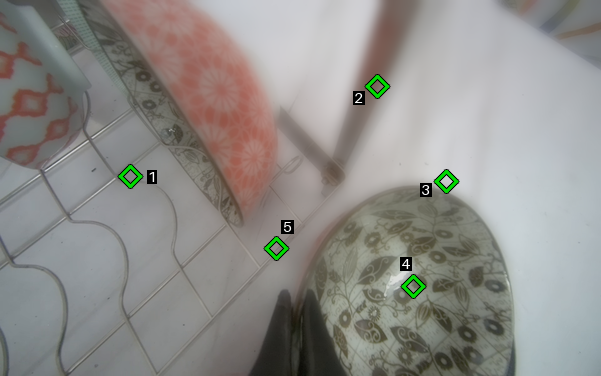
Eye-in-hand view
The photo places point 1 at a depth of 19.2 cm.
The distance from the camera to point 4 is 13.6 cm.
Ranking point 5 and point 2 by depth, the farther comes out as point 5.
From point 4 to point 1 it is 24.3 cm.
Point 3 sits 19.3 cm from the camera.
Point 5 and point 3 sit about 16.4 cm from each other.
